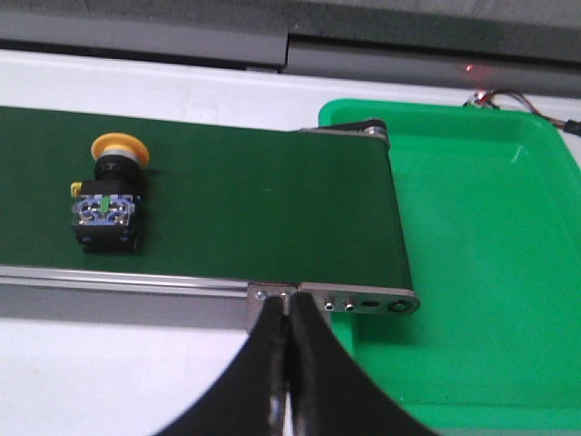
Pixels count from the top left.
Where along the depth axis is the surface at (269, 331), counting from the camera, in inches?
3.6 inches.
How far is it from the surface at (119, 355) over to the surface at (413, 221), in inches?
10.9 inches.
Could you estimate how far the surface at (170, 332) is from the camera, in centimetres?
33.2 centimetres.
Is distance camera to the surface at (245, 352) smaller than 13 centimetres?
Yes.
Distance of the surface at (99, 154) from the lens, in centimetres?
31.9 centimetres.
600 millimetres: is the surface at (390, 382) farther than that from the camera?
No.
